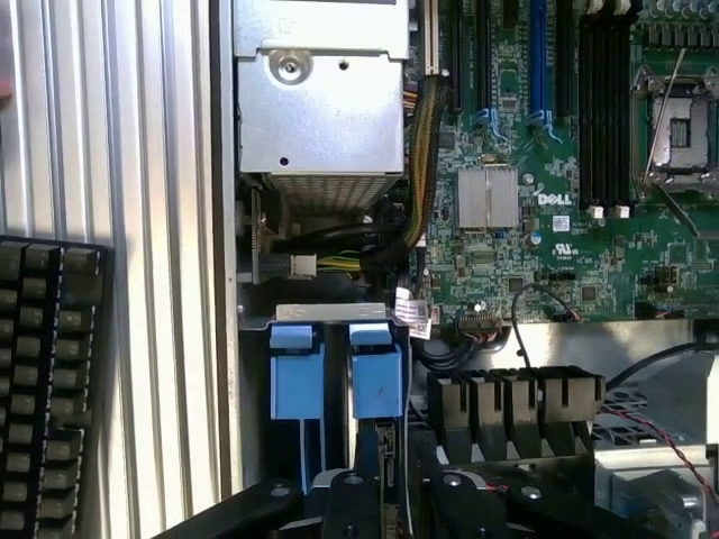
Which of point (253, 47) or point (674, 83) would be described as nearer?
point (253, 47)

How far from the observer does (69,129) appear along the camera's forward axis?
316mm

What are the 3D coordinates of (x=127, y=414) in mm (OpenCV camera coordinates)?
(-173, 105, 327)

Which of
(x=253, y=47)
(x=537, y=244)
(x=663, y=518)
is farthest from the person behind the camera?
(x=537, y=244)

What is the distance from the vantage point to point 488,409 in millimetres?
249

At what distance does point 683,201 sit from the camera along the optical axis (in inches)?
13.10

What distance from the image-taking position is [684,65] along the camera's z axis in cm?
32.9

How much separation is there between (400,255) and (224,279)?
11.3 centimetres

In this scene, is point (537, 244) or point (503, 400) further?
point (537, 244)

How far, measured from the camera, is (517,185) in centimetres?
32.0

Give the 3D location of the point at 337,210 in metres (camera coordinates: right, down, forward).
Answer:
(-0.014, -0.041, 0.285)

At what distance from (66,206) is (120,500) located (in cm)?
22.2

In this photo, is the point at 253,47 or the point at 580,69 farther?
the point at 580,69

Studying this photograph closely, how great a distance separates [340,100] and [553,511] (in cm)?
14.5

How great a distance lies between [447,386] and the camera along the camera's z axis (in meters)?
0.247

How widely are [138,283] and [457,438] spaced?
9.70 inches

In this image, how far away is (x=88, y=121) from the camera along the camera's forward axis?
1.041ft

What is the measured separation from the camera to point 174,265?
327 mm

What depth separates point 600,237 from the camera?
32.8 cm

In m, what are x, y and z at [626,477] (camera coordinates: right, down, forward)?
(0.149, 0.114, 0.244)

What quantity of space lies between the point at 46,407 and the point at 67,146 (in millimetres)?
183

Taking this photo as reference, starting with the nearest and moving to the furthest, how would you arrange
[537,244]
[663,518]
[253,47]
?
[253,47] → [663,518] → [537,244]

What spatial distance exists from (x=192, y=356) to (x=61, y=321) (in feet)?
0.290
